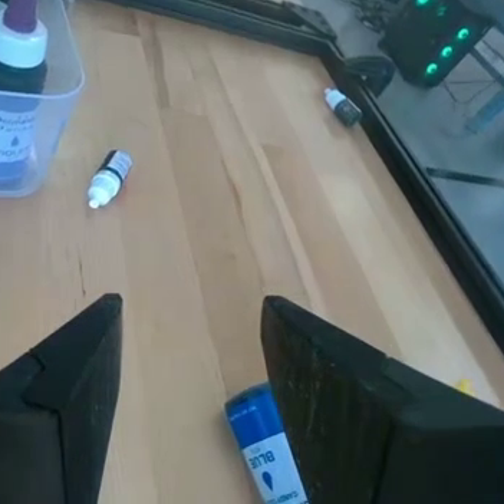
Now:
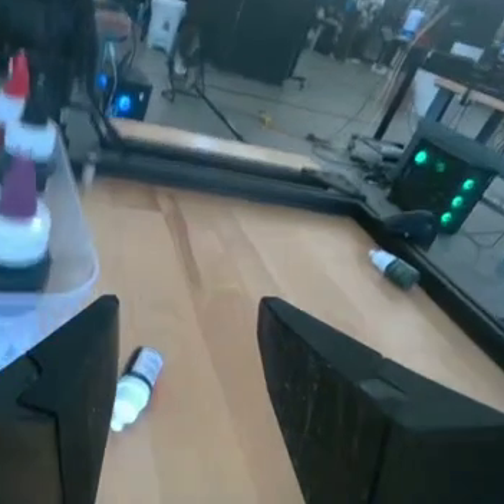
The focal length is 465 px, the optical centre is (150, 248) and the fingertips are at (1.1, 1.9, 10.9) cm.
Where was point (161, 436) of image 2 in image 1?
[127, 217]
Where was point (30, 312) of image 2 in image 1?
[31, 109]
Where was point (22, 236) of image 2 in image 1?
[25, 45]
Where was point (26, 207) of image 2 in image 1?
[29, 22]
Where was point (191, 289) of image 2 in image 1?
[160, 106]
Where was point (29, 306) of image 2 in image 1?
[29, 104]
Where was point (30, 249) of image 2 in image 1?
[32, 57]
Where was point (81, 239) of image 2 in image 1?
[70, 52]
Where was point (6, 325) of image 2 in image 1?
[12, 118]
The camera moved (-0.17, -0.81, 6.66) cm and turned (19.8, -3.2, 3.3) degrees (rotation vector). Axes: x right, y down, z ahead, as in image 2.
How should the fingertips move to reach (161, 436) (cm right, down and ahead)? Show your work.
In image 1: (127, 217)
Lens distortion: small
Without the rotation = (127, 217) rotated by (-19.8, 3.2, -3.3) degrees = (156, 382)
Parallax in y = 382 - 436 = -54 px
Pixels from centre = 382 - 248 = 134 px
Depth = (focal length * move down - pixels from centre * move ahead) / parallax = (465 * (-0.81) - 134 * 6.66) / (-54) = (-376.65 - 892.44) / (-54) = -1269.09 / (-54) = 23.5 cm
Right of the camera = (x - centre x) * depth / focal length = (161 - 150) * 23.5 / 465 = 0.6 cm
Down from the camera = (y - centre y) * depth / focal length = (436 - 248) * 23.5 / 465 = 9.5 cm
From the fingertips = (right, down, depth) - fingertips = (0.6, 9.5, 23.5) - (1.1, 1.9, 10.9) = (-0.5, 7.6, 12.6) cm
Between the fingers? no
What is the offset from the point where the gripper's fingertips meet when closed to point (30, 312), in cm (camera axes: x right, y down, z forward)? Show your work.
In image 1: (31, 109)
Lens distortion: small
Without the rotation = (31, 109) rotated by (-19.8, 3.2, -3.3) degrees = (60, 280)
Parallax in y = 280 - 312 = -32 px
Pixels from centre = 280 - 248 = 32 px
Depth = (focal length * move down - pixels from centre * move ahead) / parallax = (465 * (-0.81) - 32 * 6.66) / (-32) = (-376.65 - 213.12) / (-32) = -589.77 / (-32) = 18.4 cm
Right of the camera = (x - centre x) * depth / focal length = (30 - 150) * 18.4 / 465 = -4.7 cm
Down from the camera = (y - centre y) * depth / focal length = (312 - 248) * 18.4 / 465 = 2.5 cm
From the fingertips = (right, down, depth) - fingertips = (-4.7, 2.5, 18.4) - (1.1, 1.9, 10.9) = (-5.8, 0.6, 7.5) cm
Between the fingers? no
